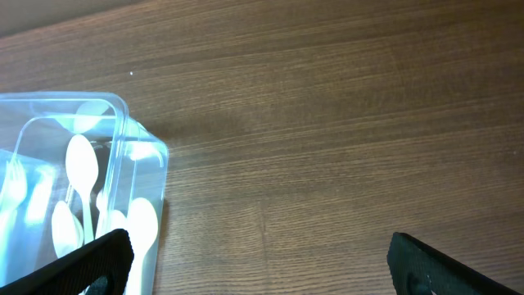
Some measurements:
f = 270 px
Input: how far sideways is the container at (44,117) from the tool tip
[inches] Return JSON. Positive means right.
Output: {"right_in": -7.8}
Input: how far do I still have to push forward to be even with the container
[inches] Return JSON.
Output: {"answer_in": 6.1}
